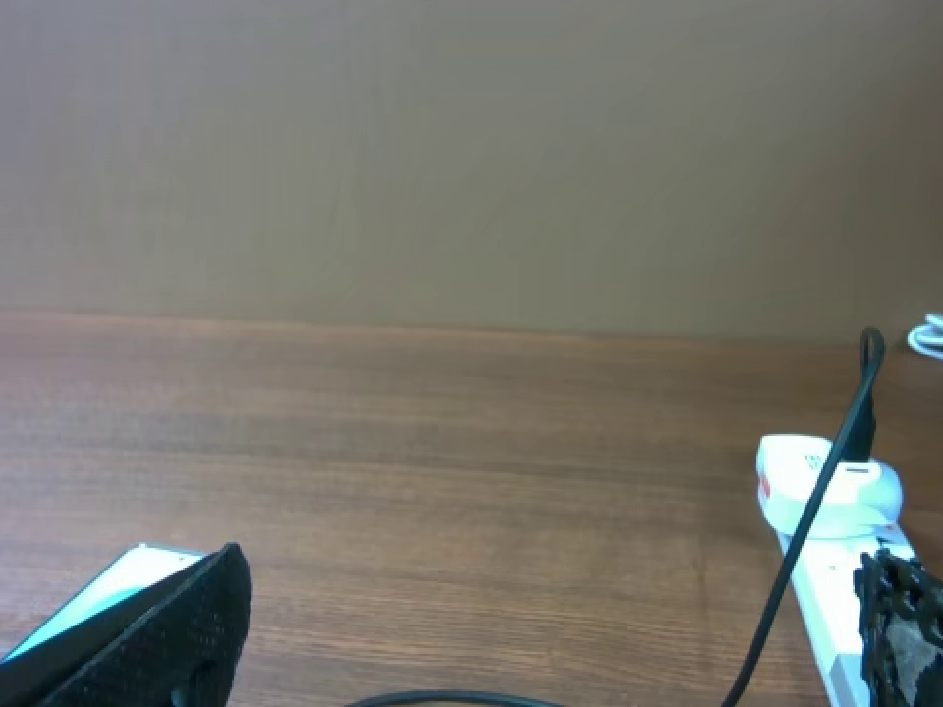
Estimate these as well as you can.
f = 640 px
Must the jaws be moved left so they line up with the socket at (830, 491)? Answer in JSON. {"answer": false}
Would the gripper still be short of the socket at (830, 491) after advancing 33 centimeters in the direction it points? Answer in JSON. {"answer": false}
